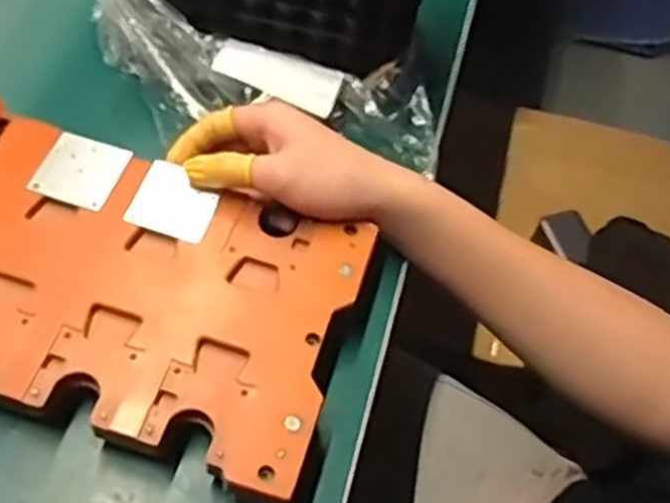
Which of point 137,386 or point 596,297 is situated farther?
point 596,297

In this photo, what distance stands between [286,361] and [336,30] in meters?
0.235

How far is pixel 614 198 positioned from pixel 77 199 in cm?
73.6

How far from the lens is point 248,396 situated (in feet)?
1.270

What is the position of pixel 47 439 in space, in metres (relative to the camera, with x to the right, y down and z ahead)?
(-0.149, 0.097, 0.396)

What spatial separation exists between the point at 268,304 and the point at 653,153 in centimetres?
76.9

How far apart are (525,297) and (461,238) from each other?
0.169ft

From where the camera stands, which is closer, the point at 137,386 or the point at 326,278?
the point at 137,386

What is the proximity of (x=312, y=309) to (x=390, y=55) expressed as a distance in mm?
202

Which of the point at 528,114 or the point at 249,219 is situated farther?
the point at 528,114

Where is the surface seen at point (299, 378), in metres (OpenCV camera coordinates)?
(-0.018, 0.065, 0.395)

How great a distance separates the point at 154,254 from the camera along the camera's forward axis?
1.404 feet

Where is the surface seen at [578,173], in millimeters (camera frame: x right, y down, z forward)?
(319, -102, 1015)

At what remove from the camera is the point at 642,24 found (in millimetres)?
1595

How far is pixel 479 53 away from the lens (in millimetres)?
1653

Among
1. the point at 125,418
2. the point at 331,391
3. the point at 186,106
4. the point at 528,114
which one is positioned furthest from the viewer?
the point at 528,114

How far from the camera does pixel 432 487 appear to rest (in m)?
0.586

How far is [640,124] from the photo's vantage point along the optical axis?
1754 millimetres

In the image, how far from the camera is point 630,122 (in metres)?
1.740

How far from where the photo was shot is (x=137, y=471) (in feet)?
1.289

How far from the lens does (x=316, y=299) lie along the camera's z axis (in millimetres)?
421

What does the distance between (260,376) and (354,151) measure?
14.3cm

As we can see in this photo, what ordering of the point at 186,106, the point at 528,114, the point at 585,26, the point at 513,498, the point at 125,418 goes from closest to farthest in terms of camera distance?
the point at 125,418 < the point at 186,106 < the point at 513,498 < the point at 528,114 < the point at 585,26
